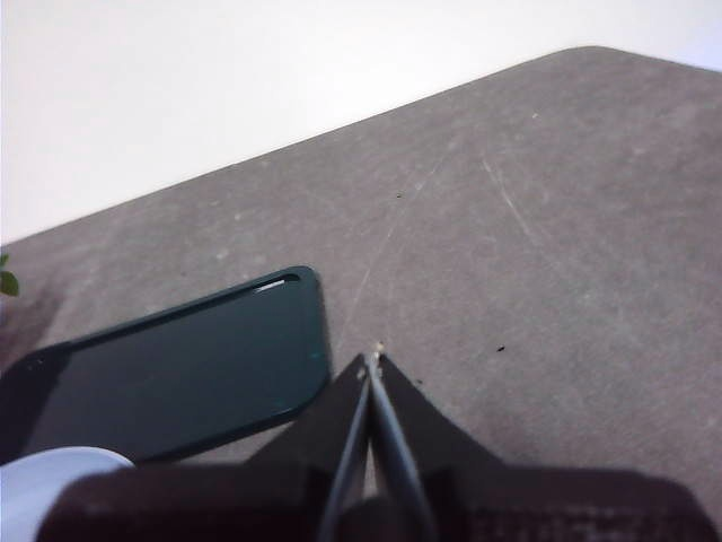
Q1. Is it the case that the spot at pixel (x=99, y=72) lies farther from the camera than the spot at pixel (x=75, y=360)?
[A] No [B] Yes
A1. B

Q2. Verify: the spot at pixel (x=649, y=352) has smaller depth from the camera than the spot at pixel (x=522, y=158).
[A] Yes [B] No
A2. A

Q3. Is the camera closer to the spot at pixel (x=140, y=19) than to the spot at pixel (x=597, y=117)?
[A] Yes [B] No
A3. B

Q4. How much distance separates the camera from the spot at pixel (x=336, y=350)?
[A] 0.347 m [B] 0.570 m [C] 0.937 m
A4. A

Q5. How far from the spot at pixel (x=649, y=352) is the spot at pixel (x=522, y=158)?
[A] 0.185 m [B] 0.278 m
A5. B

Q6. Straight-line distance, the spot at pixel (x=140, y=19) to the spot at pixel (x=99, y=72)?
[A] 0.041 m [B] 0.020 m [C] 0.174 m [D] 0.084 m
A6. D

